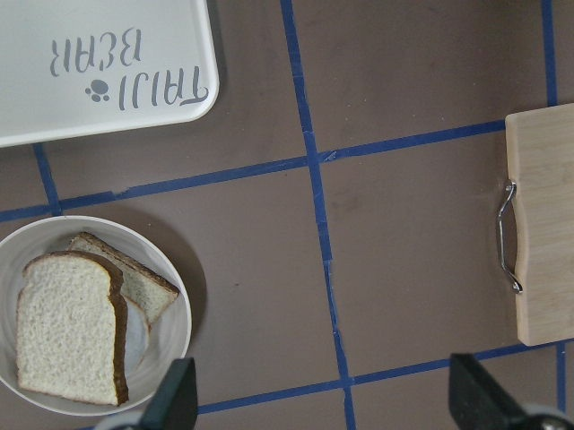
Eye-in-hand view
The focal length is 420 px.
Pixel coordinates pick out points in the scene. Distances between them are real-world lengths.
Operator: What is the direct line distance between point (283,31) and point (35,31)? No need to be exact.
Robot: 215 millimetres
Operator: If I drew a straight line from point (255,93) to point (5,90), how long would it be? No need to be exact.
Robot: 219 millimetres
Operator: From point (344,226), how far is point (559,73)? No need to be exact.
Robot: 248 millimetres
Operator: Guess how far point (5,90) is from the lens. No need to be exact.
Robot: 364 millimetres
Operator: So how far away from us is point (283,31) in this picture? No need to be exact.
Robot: 371 millimetres
